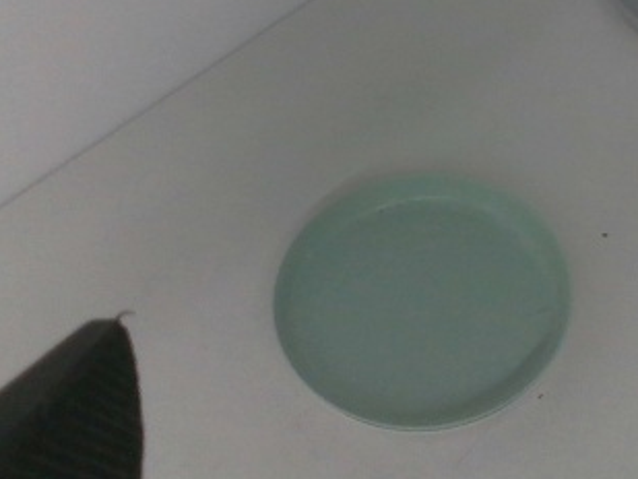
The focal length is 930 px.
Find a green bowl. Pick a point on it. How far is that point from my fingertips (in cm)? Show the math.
Where the fingertips would meet: pixel (422, 384), depth ≈ 11.9 cm
Green bowl: pixel (424, 298), depth ≈ 60.1 cm
Forward = object depth - fingertip depth = 60.1 - 11.9 = 48.2 cm
Right of the fingertips ≈ 1.7 cm
Down from the fingertips ≈ 7.0 cm
Distance = √(forward² + right² + down²) = √(48.2² + 1.7² + 7.0²) = 48.7 cm
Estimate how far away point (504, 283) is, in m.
0.601
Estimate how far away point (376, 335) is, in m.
0.589
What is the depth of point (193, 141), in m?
0.734
